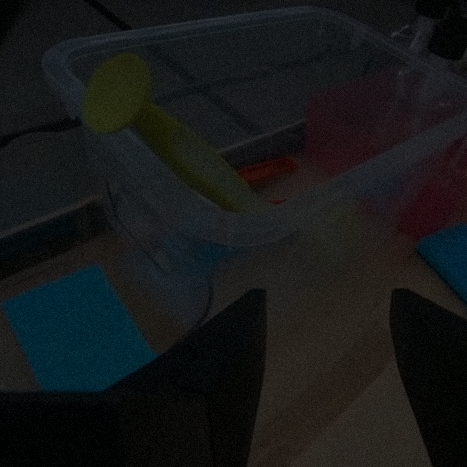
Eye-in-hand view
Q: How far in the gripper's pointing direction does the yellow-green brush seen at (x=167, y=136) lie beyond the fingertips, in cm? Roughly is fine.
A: 7cm
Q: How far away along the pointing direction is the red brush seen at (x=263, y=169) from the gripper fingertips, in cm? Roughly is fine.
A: 32cm
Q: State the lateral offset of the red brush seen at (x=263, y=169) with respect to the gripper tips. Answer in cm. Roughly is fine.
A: left: 4cm
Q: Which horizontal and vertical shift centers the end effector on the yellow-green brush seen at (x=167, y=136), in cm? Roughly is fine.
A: left: 6cm, up: 4cm
